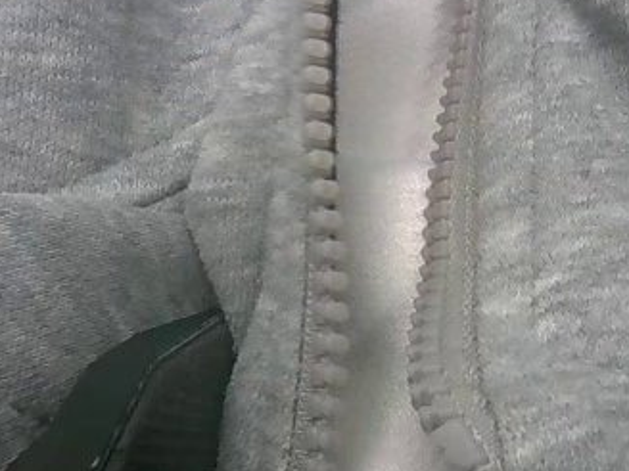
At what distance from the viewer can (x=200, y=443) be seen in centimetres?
8.4

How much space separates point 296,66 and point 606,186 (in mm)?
42

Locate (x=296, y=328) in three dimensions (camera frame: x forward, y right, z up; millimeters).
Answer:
(88, -2, -11)

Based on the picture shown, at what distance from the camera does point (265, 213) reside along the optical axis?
0.310 ft

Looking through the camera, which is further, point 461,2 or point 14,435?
point 461,2

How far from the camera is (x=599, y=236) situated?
0.084 m

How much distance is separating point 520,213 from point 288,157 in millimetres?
29

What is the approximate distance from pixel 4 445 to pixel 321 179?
4.5cm

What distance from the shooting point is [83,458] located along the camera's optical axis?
0.218 ft

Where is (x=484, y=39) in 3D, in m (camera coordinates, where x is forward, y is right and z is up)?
(0.105, 0.024, 0.027)

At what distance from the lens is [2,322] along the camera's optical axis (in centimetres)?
7.8

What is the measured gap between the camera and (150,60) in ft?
0.363

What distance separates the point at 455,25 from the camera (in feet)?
0.362

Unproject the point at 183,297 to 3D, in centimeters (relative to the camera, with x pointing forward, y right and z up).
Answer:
(9.5, -1.6, -0.8)

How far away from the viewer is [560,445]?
70mm

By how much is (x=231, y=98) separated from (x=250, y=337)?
0.032 m

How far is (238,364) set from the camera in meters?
0.089
